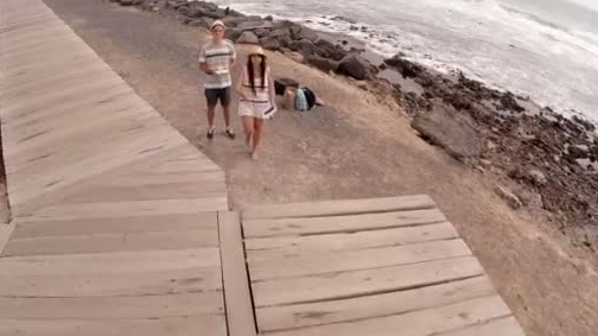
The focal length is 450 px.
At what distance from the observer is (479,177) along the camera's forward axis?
1008 centimetres

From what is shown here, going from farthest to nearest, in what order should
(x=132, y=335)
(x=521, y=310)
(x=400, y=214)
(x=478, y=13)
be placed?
(x=478, y=13), (x=521, y=310), (x=400, y=214), (x=132, y=335)

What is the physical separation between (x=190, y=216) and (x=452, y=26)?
2625 centimetres

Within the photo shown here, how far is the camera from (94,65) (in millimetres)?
9630

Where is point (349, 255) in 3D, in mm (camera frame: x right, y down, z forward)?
(515, 899, 4664)

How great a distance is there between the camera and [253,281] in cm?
416

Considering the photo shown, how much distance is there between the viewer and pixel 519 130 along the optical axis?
15087 mm

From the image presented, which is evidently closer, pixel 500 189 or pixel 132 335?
pixel 132 335

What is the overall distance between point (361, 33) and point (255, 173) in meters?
17.7

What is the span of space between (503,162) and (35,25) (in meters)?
14.1

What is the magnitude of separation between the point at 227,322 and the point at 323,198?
387 cm

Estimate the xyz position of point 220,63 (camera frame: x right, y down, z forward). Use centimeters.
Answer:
(-124, -163, 710)

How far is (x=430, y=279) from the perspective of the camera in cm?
452

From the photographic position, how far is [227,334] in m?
3.62

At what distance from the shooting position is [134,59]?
13.3 metres

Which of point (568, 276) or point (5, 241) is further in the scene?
point (568, 276)

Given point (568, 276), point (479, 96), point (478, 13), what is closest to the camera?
point (568, 276)

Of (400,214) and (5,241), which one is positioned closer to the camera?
(5,241)

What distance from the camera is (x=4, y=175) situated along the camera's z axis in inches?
285

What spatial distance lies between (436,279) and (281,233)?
1.63m

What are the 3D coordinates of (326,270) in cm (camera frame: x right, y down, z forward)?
(27, 99, 443)

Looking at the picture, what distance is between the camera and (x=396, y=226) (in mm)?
5299

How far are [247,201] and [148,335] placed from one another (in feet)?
11.4
